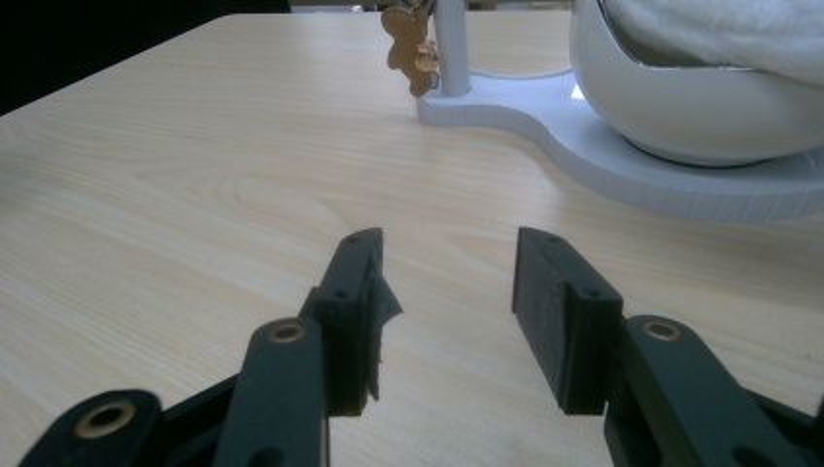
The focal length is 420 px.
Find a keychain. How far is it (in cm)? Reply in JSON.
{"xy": [407, 20], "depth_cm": 25.7}
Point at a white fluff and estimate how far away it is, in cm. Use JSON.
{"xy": [758, 34], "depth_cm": 13.1}
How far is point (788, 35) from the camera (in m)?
0.127
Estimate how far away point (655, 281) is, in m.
0.169
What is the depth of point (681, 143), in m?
0.178
